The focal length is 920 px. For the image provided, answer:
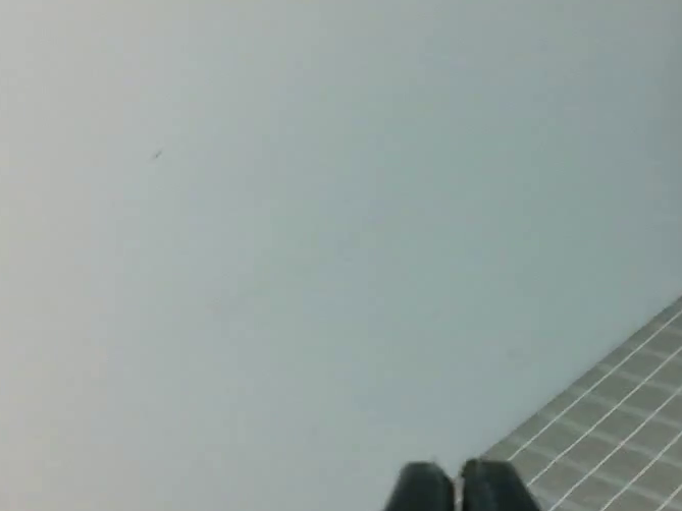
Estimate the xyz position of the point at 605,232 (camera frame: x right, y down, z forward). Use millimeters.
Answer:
(280, -25, 959)

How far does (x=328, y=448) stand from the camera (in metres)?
0.784

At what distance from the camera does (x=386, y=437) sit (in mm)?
821

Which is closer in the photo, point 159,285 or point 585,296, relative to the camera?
point 159,285

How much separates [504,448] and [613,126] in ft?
1.150

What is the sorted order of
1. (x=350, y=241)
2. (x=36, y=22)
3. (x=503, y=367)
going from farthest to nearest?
(x=503, y=367) → (x=350, y=241) → (x=36, y=22)

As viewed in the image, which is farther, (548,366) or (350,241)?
(548,366)

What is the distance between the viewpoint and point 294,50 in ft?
2.321

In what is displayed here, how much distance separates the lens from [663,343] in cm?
101.0

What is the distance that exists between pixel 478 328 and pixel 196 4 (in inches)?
15.46

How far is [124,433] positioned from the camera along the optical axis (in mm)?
672

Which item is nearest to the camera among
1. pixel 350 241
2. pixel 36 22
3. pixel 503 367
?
pixel 36 22

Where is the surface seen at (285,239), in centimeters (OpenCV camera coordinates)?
(-4.2, -1.2, 72.7)

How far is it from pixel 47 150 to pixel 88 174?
30 millimetres

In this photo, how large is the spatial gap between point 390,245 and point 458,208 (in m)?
0.082

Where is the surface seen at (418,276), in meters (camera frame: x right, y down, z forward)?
(0.068, 0.018, 0.812)

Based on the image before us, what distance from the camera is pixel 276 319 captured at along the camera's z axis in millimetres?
733

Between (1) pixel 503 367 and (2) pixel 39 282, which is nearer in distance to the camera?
(2) pixel 39 282

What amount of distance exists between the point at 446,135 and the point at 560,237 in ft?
0.626

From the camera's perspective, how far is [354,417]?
0.795 metres

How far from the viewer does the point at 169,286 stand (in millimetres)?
677

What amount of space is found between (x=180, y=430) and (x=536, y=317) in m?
0.391

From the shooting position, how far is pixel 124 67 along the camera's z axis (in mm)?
638
